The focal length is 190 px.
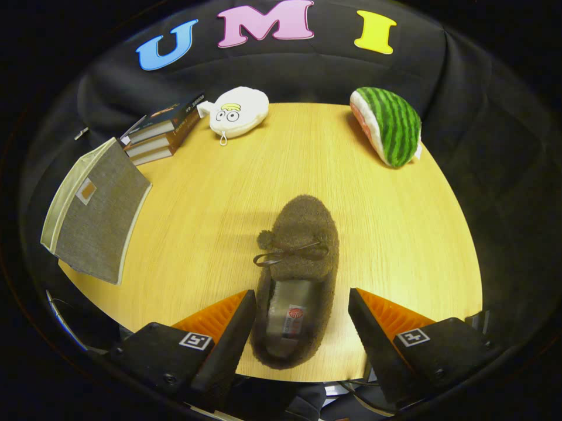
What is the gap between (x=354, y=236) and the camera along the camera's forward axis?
0.865ft

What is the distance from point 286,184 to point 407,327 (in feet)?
1.004

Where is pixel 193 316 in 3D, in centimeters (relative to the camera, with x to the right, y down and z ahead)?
(-5.9, 7.6, 9.6)

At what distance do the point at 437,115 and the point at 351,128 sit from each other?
1.784ft

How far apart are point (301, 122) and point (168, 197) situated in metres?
0.401

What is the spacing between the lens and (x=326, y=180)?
337mm

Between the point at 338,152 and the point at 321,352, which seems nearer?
the point at 321,352

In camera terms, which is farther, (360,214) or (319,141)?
(319,141)

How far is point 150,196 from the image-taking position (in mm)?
373

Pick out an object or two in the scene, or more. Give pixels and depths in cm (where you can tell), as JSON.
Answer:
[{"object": "brown fuzzy shoe", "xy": [297, 275], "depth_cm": 16.2}, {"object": "desk", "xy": [404, 234], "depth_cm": 25.3}, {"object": "grey storage box", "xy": [96, 210]}]

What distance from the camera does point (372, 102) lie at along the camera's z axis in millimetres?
310

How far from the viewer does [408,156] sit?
1.016 feet

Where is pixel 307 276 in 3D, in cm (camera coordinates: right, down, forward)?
(2.2, 6.7, 15.9)

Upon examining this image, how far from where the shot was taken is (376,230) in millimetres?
265

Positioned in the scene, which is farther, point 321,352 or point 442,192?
point 442,192

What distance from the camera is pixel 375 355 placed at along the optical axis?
0.065 meters

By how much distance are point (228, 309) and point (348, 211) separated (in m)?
0.243

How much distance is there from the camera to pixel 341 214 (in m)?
0.289
